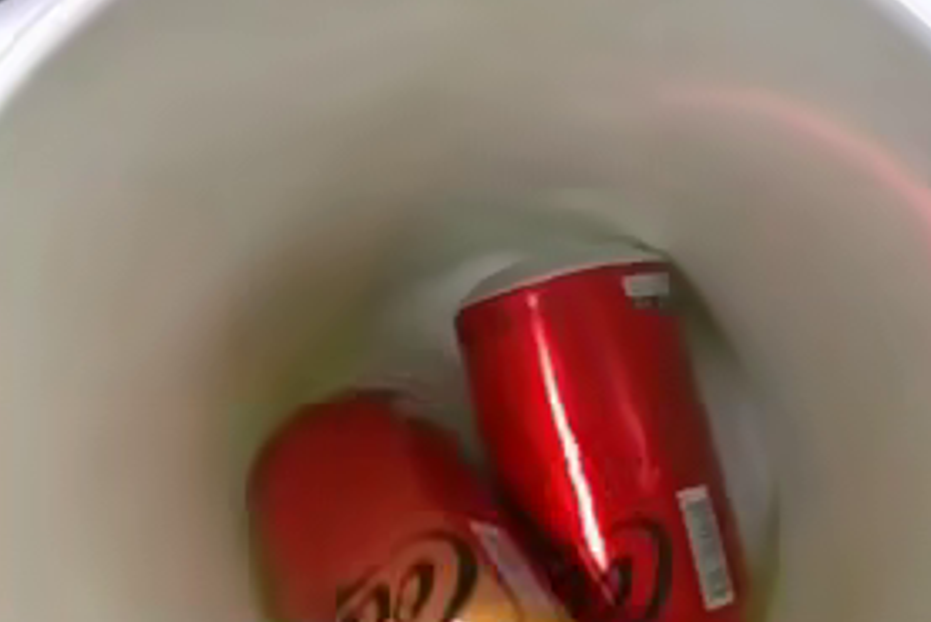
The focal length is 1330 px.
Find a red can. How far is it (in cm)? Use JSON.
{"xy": [589, 398], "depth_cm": 36.0}
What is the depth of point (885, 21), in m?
0.210
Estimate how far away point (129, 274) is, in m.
0.290
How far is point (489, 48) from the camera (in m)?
0.276
